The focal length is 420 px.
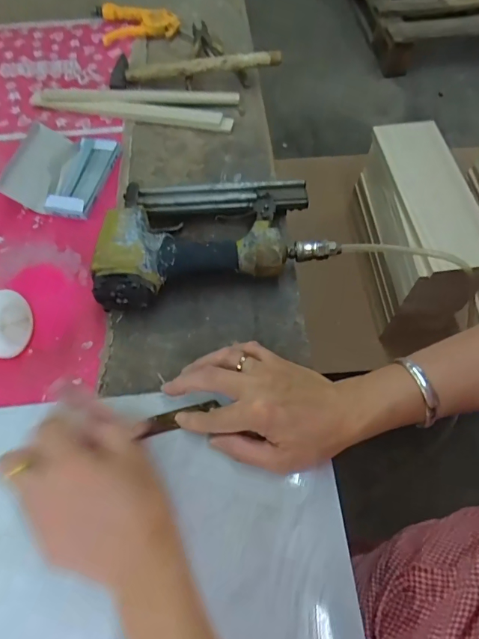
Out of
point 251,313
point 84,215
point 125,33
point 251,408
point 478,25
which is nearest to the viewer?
point 251,408

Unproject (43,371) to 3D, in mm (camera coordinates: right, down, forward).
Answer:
(-199, 53, 427)

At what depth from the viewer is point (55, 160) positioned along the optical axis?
0.554 meters

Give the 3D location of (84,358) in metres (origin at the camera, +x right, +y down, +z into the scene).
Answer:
(-0.160, 0.040, 0.435)

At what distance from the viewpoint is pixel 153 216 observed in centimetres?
48.7

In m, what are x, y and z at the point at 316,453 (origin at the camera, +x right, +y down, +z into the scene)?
(0.062, 0.108, 0.338)

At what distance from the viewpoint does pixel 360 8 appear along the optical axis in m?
1.765

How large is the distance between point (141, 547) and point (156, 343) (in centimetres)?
20.5

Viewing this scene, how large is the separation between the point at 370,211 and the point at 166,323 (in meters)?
0.435

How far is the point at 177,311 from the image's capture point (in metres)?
0.452

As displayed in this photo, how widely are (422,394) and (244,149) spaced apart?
1.249 ft

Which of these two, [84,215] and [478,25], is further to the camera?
[478,25]

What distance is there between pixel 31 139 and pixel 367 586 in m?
0.645

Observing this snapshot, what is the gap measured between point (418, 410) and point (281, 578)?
172 mm

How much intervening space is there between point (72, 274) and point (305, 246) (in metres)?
0.265

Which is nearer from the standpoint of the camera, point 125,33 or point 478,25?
point 125,33

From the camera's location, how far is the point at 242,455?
354 millimetres

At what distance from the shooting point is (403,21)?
166.2cm

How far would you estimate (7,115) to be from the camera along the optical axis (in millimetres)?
609

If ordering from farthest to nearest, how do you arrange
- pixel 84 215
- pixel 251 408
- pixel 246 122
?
pixel 246 122 > pixel 84 215 > pixel 251 408

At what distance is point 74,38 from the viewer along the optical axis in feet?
2.265

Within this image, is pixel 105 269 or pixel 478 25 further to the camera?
pixel 478 25

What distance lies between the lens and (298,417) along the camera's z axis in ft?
1.109
